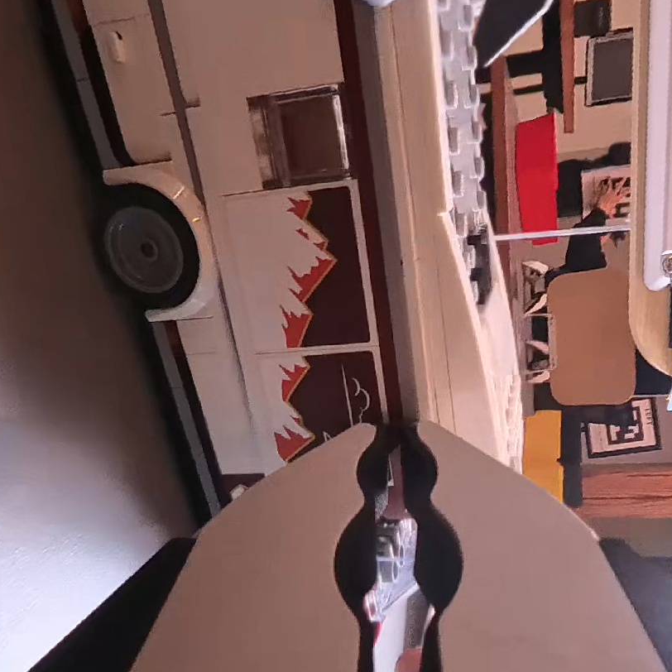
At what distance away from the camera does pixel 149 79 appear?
5.70 inches

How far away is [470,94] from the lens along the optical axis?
15.1 cm

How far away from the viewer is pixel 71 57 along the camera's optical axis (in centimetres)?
14.7

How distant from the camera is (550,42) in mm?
1886

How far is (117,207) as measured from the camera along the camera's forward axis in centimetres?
14.9

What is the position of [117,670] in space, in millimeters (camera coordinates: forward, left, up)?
(72, 24, -38)

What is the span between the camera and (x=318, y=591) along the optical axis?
0.082 m

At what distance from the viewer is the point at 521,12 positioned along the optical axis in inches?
7.43

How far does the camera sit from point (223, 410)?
156 millimetres

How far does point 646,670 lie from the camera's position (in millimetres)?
66
